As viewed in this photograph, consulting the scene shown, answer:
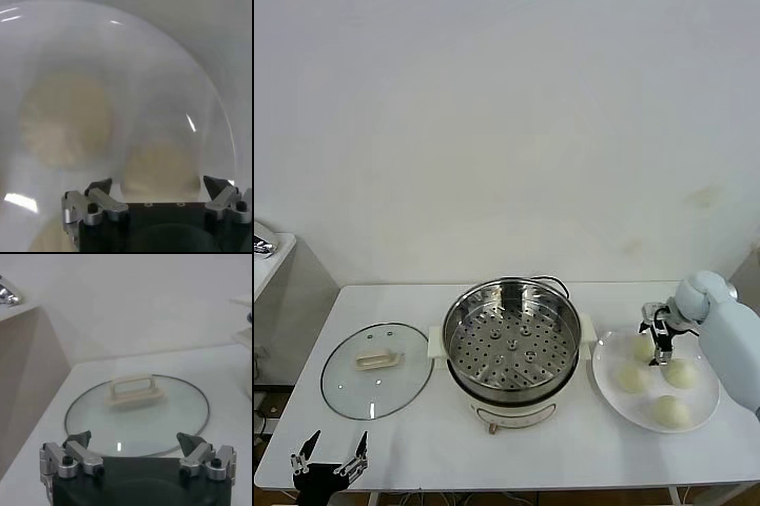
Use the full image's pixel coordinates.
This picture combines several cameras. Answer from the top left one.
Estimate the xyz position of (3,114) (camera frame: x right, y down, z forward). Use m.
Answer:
(-0.108, -0.010, 0.211)

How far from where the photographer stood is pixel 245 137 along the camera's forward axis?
9.99 inches

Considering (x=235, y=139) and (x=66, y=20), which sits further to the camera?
(x=235, y=139)

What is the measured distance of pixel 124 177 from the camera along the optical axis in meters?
0.229

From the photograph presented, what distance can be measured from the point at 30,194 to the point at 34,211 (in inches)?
0.63

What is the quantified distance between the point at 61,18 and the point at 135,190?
0.178m

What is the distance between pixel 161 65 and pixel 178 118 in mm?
57

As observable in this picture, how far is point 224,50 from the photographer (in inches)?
9.89

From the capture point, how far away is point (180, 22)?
244 millimetres

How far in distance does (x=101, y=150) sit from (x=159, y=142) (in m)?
0.059

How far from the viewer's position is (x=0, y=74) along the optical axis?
8.16 inches

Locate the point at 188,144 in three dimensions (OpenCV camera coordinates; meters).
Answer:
(0.067, 0.020, 0.234)

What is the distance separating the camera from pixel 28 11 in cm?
19.8

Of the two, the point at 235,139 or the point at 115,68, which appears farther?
the point at 235,139

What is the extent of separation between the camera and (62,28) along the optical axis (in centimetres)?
20.8

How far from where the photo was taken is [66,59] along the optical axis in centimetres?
21.6

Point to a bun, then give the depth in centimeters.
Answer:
(160, 170), 23.1 centimeters

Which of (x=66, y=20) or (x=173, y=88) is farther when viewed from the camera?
(x=173, y=88)
